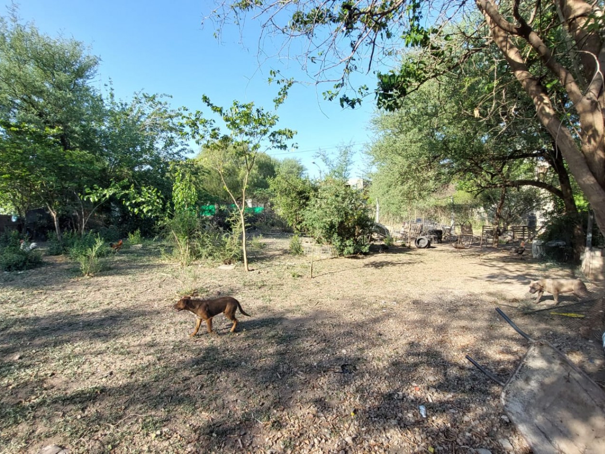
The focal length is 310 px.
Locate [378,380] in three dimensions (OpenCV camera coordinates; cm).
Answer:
(71, 145, 294)

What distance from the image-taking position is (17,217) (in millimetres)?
13071

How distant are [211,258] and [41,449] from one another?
283 inches

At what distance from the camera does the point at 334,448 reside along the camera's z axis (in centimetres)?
208

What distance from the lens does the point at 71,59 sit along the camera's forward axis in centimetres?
1414

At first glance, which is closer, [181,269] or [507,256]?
[181,269]

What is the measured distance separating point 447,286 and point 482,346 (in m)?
3.31

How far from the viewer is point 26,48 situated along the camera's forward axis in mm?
12985

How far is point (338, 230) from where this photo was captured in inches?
416

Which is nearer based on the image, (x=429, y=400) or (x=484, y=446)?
(x=484, y=446)

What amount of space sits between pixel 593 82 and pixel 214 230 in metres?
8.85

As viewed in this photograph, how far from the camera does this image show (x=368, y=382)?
289 centimetres

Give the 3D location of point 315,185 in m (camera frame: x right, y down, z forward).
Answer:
(0.51, -1.65, 12.21)

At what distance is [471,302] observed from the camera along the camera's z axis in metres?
5.53

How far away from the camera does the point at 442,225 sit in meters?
19.5

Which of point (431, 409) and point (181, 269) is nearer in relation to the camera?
point (431, 409)

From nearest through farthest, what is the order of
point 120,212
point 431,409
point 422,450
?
1. point 422,450
2. point 431,409
3. point 120,212

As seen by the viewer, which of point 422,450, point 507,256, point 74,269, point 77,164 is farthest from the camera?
point 507,256

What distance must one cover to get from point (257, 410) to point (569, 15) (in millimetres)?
4224

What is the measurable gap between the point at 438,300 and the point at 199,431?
15.4 feet

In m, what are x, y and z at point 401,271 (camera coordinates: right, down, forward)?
(2.69, 1.21, 8.52)

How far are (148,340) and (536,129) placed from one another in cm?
864

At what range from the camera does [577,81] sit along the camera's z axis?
3257 mm
